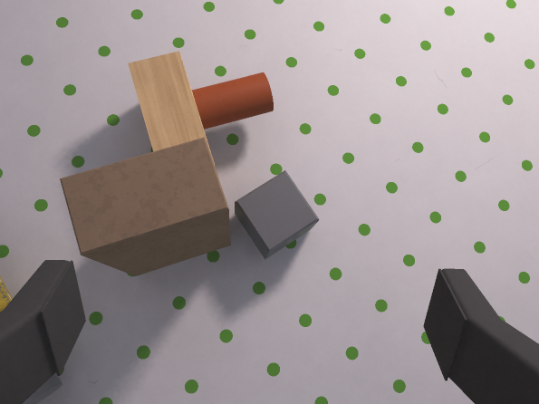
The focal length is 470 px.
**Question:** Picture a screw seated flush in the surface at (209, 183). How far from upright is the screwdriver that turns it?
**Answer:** 0 degrees.

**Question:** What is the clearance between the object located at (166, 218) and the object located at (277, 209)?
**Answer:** 0.4 inches.

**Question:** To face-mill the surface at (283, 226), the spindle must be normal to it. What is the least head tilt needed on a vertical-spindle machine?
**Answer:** 0 degrees.

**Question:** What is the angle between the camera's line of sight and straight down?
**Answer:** 14 degrees.

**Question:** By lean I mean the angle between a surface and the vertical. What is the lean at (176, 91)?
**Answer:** 90 degrees.

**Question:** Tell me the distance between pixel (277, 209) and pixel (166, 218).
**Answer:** 3.8 inches.

